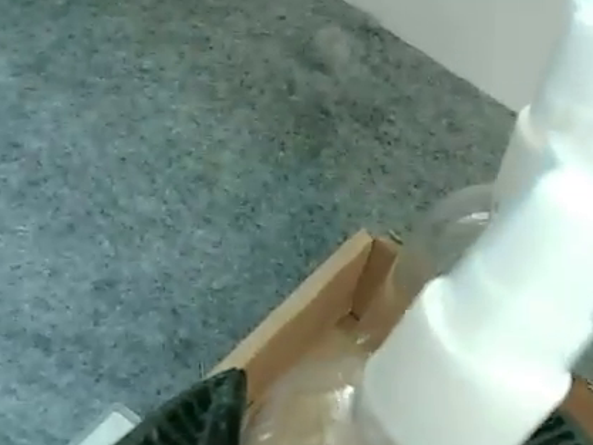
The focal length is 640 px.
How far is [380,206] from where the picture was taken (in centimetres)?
25.7

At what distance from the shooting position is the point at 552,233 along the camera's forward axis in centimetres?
8.0

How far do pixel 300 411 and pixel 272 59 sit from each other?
16.8cm

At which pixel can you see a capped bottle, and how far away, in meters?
[505,336], 0.085 meters

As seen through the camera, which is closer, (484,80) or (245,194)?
(245,194)

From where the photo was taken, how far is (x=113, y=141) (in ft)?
0.813

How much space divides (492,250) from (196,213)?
0.162m

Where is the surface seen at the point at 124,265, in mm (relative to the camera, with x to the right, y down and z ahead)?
(-58, 14, 216)

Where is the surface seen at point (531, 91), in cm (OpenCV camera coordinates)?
(10.9, -6.1, 30.2)

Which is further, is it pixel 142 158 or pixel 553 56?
pixel 142 158

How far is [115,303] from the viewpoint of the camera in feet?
0.680

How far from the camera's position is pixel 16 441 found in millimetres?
175

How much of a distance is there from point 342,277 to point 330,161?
0.286 ft

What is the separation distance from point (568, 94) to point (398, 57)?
221mm

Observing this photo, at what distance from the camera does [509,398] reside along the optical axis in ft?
0.285

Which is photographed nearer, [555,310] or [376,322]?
[555,310]

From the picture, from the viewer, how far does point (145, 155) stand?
0.811 ft

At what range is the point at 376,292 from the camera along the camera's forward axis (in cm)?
20.2
